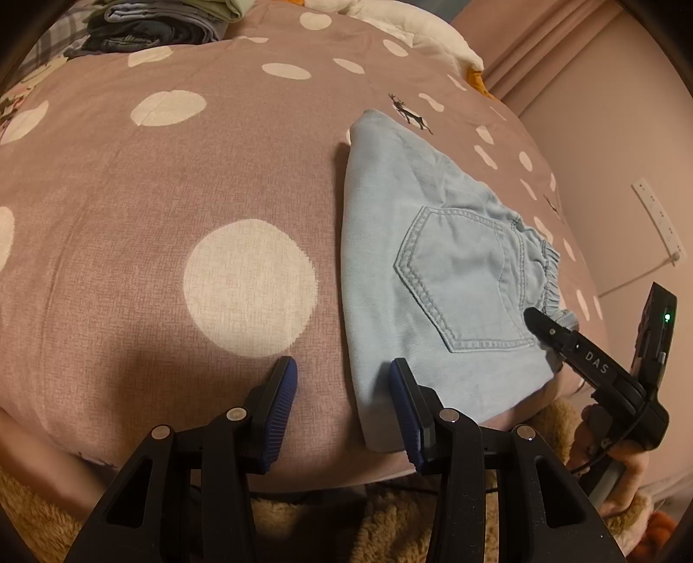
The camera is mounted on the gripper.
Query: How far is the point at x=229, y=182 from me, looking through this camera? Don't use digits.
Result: five inches
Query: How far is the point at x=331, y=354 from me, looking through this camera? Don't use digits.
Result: five inches
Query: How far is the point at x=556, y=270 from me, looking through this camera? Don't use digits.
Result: eight inches
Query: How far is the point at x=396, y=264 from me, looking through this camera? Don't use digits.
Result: six inches
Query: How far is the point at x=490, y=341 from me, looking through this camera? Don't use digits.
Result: six inches
